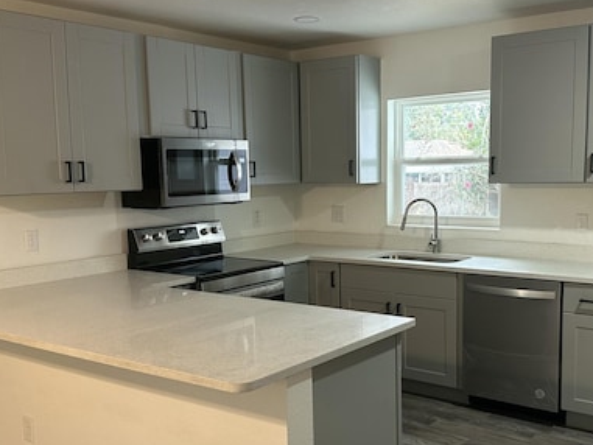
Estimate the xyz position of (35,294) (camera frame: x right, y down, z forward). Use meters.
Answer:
(-1.26, 0.35, 3.41)

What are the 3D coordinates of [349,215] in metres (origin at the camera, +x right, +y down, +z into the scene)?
(0.40, -0.05, 5.19)

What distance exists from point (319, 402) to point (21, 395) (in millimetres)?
1496

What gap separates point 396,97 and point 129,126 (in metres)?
1.92

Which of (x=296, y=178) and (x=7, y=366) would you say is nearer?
(x=7, y=366)

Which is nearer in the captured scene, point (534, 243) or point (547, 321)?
point (547, 321)

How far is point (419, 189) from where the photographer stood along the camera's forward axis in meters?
4.91

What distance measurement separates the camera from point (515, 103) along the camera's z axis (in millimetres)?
3953

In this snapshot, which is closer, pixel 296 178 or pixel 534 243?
pixel 534 243

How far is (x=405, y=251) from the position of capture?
481 cm

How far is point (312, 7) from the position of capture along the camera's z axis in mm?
3919

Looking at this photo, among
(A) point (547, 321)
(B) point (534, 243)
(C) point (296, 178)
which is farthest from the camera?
(C) point (296, 178)

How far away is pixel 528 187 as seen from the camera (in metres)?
4.28

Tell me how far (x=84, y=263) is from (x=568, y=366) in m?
2.78

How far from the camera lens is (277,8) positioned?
13.0ft

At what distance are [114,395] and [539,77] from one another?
111 inches

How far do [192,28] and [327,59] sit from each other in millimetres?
945

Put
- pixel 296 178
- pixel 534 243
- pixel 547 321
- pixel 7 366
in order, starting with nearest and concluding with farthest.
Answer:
pixel 7 366 < pixel 547 321 < pixel 534 243 < pixel 296 178

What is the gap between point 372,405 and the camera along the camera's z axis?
8.18 ft

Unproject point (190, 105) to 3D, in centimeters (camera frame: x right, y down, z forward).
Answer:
(-63, -71, 424)

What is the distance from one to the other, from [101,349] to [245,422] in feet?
1.74

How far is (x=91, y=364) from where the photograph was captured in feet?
8.82

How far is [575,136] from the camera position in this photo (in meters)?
3.76
